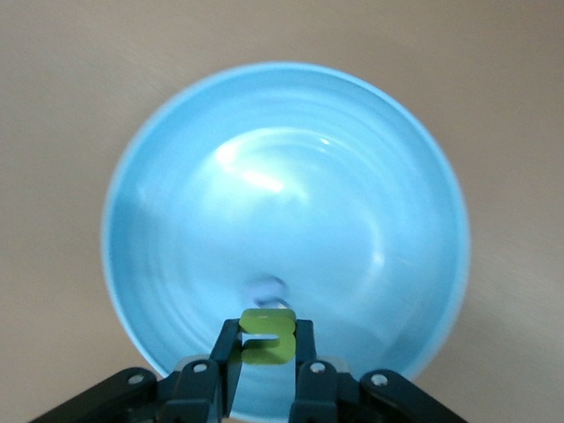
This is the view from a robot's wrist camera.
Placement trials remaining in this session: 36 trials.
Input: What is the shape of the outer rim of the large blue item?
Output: Round, like a circle
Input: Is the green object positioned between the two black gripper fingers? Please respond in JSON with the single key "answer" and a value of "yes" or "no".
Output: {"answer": "yes"}
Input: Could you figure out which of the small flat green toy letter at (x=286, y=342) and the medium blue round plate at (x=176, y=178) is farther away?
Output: The medium blue round plate
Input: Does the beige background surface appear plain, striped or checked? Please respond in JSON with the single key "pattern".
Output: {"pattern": "plain"}
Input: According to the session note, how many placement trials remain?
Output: There are 36 placement trials remaining.
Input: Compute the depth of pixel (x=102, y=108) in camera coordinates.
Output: 0.226 m
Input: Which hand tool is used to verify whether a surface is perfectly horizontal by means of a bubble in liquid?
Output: A spirit level
